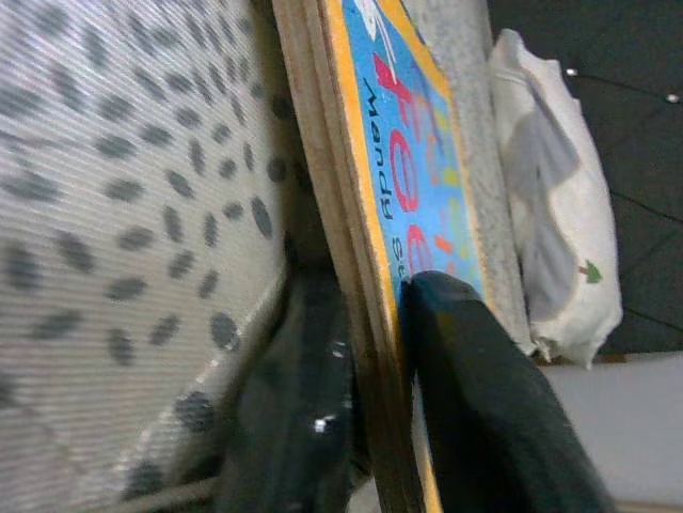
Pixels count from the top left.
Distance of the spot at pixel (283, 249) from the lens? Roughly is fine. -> about 9 centimetres
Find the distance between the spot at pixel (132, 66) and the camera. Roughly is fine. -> about 6 centimetres
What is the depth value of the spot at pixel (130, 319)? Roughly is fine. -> about 6 centimetres
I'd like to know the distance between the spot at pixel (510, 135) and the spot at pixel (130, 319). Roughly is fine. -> about 80 centimetres
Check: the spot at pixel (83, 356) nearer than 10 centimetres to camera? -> yes
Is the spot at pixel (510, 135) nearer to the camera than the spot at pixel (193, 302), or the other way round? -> the spot at pixel (193, 302)
